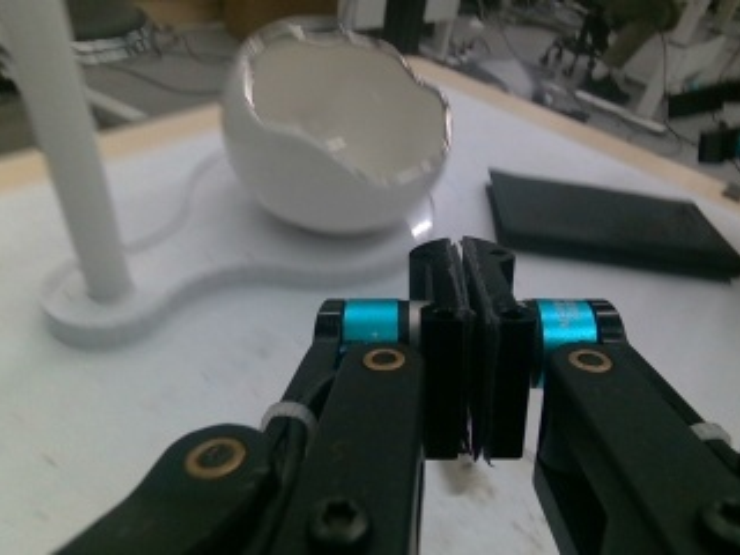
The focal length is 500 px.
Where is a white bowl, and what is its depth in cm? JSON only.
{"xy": [334, 121], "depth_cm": 33.7}
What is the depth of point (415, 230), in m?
0.34
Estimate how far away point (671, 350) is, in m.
0.31
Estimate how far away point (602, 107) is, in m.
2.67
